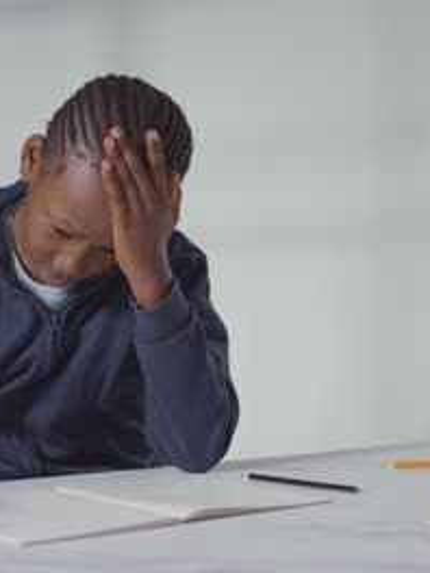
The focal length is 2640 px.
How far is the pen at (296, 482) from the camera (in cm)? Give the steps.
Edges: (246, 475), (360, 490)
True size across the line of sight ≈ 10.4 cm
Size in pixels = sqrt((360 - 246)^2 + (490 - 475)^2) = 115 px
Distance = focal length * true size / size in pixels = 2640 * 10.4 / 115 = 238.7 cm
